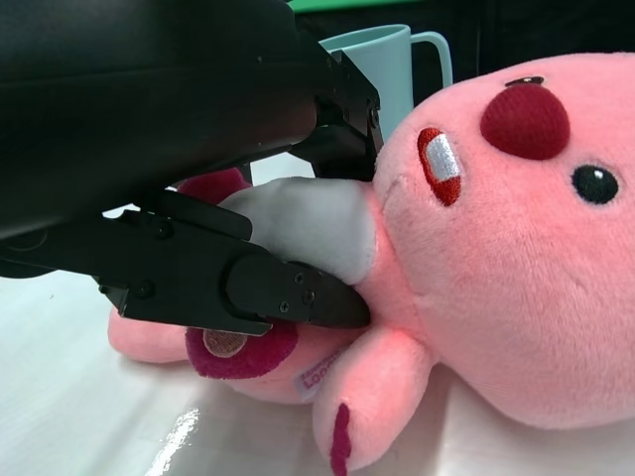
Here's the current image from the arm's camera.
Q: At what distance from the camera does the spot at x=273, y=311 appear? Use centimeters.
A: 10.0 centimeters.
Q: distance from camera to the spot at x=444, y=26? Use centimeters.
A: 53.7 centimeters.
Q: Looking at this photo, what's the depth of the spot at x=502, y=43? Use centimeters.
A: 52.1 centimeters.
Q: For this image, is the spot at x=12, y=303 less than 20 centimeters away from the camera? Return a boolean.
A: False
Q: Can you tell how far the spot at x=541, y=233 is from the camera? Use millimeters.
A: 91 millimeters.
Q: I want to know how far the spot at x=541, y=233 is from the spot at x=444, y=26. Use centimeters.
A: 54.4 centimeters.
